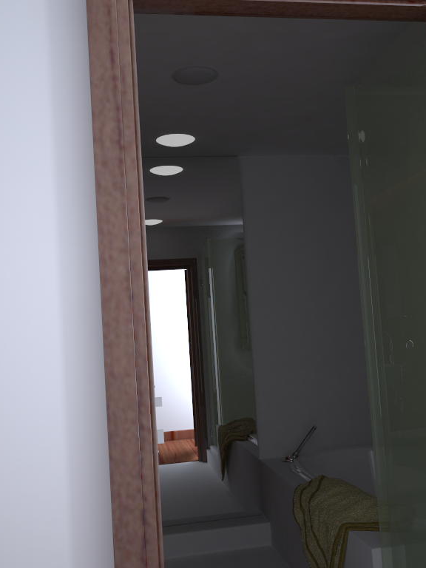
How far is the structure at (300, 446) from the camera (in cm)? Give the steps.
Opposite edges: (316, 427), (285, 462)
Real span ≈ 27.6 cm
Apparent span = sqrt((316 - 285)^2 + (462 - 427)^2) = 47 px
Focal length ≈ 660 px
Distance = focal length * real span / apparent span = 660 * 27.6 / 47 = 387.6 cm
